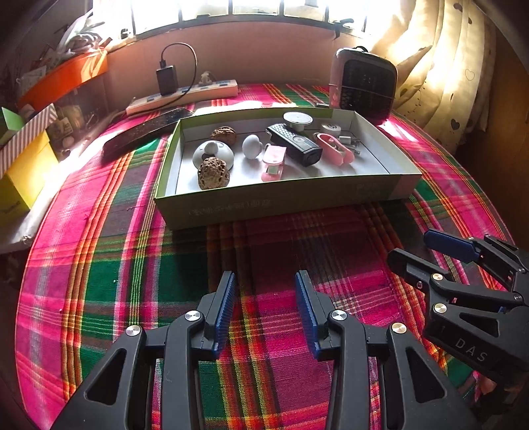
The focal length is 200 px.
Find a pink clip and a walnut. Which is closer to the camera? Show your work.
Pink clip: pixel (335, 151), depth ≈ 19.7 cm
Walnut: pixel (214, 175), depth ≈ 15.3 cm
Comparison: 15.3 < 19.7
Closer: walnut
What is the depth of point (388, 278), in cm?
12.9
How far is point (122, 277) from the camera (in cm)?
12.4
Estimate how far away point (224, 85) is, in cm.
34.8
